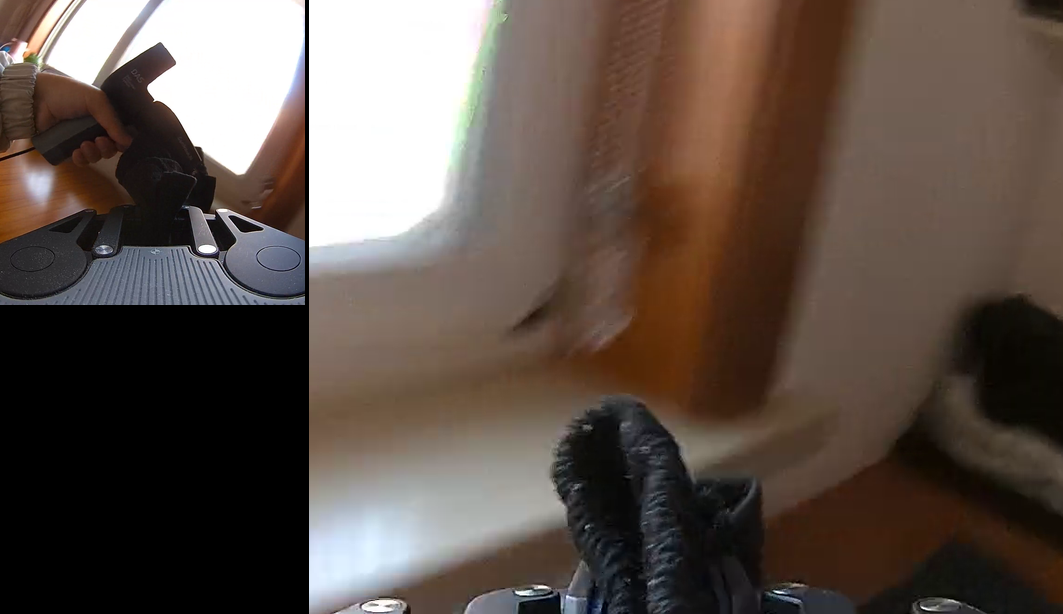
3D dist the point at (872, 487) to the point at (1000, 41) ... 43.4 cm
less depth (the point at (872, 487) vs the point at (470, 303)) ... the point at (470, 303)
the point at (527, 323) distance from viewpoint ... 39.6 cm
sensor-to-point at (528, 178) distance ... 36.6 cm
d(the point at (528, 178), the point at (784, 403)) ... 20.6 cm
